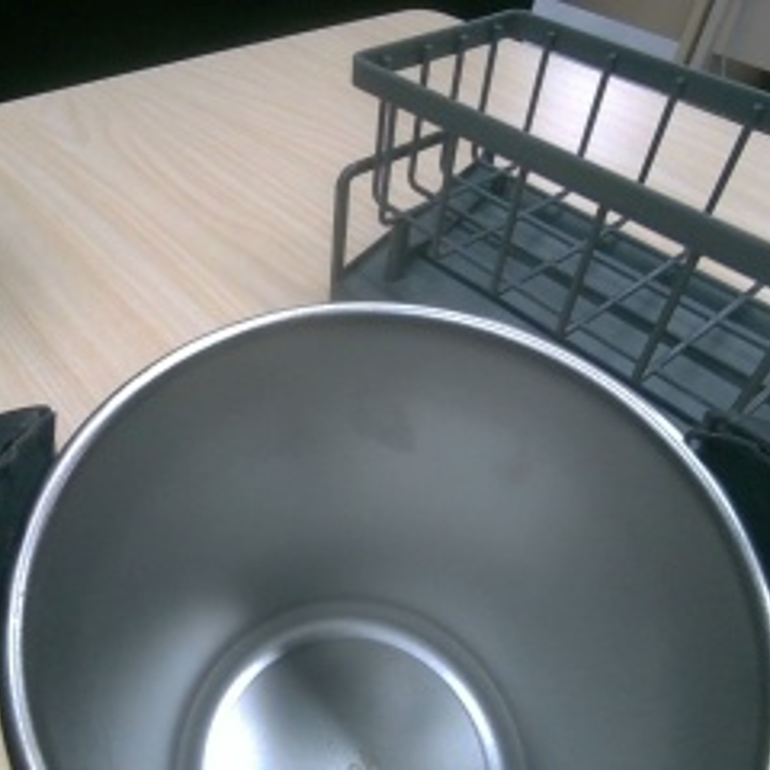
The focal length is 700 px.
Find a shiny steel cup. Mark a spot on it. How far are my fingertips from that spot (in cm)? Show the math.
Where the fingertips would meet: pixel (358, 425), depth ≈ 11.2 cm
Shiny steel cup: pixel (386, 559), depth ≈ 9.9 cm
Forward = object depth − fingertip depth = 9.9 − 11.2 = -1.3 cm
Right of the fingertips ≈ 0.3 cm
Down from the fingertips ≈ 1.8 cm
Distance = √(forward² + right² + down²) = √((-1.3)² + 0.3² + 1.8²) = 2.2 cm
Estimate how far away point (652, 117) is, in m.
0.456
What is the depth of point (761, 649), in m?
0.067
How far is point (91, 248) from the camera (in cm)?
33.0
